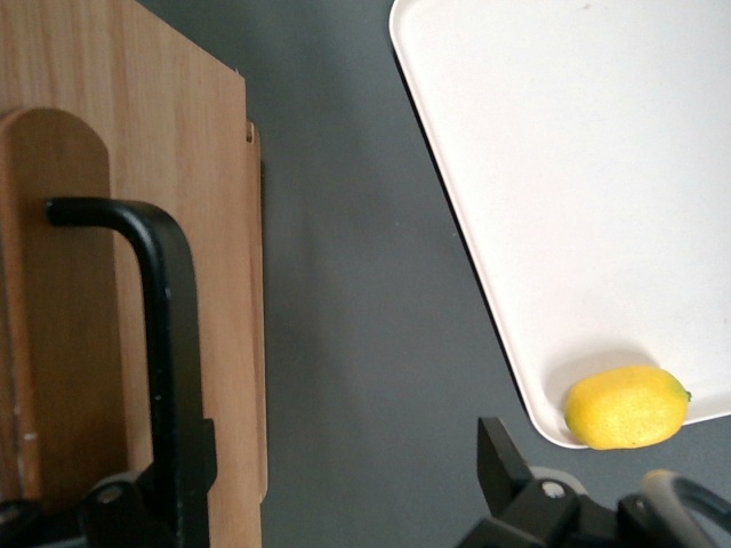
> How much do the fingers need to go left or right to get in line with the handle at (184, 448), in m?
0.036 metres left
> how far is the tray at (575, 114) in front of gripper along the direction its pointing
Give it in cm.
About 19.1 centimetres
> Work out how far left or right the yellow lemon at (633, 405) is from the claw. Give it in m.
0.189 metres right
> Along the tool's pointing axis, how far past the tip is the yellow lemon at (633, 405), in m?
About 0.140 metres
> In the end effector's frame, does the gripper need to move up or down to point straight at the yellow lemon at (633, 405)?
Down
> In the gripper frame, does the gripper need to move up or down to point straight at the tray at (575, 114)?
Up
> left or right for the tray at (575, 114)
Right
